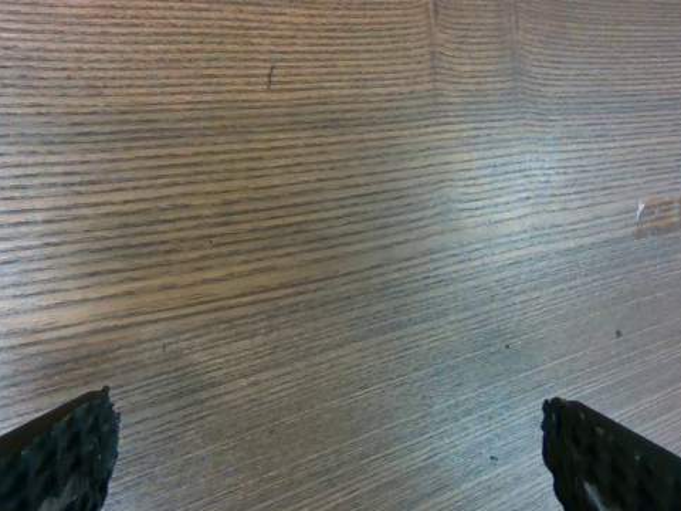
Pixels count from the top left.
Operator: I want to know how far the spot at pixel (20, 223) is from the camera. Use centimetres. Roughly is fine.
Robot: It's roughly 11 centimetres from the lens.
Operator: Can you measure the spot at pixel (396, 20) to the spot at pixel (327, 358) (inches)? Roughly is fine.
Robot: Somewhere around 4 inches.
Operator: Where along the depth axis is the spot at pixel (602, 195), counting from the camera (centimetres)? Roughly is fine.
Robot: Estimated at 19 centimetres.
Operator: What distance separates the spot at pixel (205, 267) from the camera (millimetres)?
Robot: The depth is 130 millimetres.
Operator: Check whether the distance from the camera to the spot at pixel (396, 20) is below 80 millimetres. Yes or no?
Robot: No.
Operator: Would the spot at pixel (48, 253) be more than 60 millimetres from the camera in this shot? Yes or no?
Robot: Yes.
